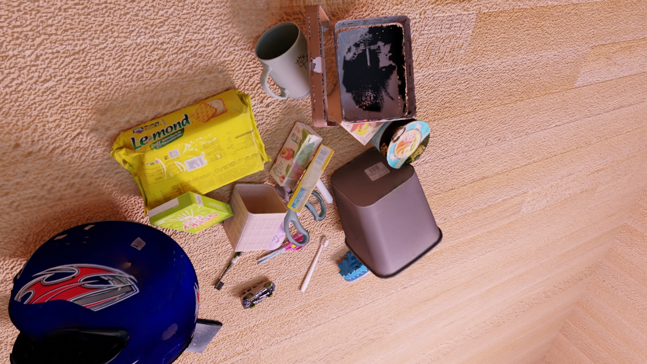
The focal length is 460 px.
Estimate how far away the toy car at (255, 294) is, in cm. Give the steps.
Edge pixels: (241, 303), (274, 283)
Actual size across the view ≈ 9.2 cm
Size in pixels = √((274 − 241)² + (303 − 283)²) = 39 px
Distance from the camera = focal length × actual size ÷ size in pixels = 460 × 9.2 ÷ 39 = 108.5 cm
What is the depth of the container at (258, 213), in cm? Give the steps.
Edge pixels: (255, 184), (255, 251)
Actual size across the view ≈ 13.3 cm
Size in pixels = 251 − 184 = 67 px
Distance from the camera = focal length × actual size ÷ size in pixels = 460 × 13.3 ÷ 67 = 91.3 cm
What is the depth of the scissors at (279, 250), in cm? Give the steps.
Edge pixels: (258, 264), (302, 234)
Actual size across the view ≈ 12.5 cm
Size in pixels = √((302 − 258)² + (264 − 234)²) = 53 px
Distance from the camera = focal length × actual size ÷ size in pixels = 460 × 12.5 ÷ 53 = 108.5 cm
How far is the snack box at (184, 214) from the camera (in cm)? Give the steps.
Edge pixels: (147, 215), (232, 211)
Actual size across the view ≈ 15.1 cm
Size in pixels = √((232 − 147)² + (215 − 211)²) = 85 px
Distance from the camera = focal length × actual size ÷ size in pixels = 460 × 15.1 ÷ 85 = 81.7 cm
